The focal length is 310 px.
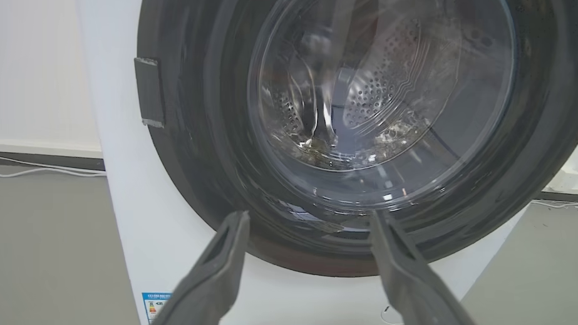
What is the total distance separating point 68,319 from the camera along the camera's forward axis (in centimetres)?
53.3

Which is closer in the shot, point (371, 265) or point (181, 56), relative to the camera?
point (181, 56)

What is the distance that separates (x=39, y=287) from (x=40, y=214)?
0.244 metres

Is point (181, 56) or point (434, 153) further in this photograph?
point (434, 153)

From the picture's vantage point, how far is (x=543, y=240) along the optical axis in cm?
84.7

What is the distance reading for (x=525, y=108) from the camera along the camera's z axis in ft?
1.056

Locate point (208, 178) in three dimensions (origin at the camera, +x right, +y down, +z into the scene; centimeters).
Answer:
(-8.7, 1.8, 33.8)

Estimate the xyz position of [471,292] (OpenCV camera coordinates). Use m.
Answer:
(0.425, 0.305, 0.659)

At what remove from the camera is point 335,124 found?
15.27 inches

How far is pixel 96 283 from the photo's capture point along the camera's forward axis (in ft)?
1.975

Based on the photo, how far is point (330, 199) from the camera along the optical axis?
39.7 centimetres

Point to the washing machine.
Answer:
(121, 222)

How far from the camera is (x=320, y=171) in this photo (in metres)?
0.397

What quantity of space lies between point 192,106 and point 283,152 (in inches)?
4.71

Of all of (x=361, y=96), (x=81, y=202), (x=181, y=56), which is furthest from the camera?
(x=81, y=202)

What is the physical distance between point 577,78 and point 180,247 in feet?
1.661

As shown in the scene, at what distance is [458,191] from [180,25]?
364 millimetres

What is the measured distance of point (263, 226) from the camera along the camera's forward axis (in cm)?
37.7
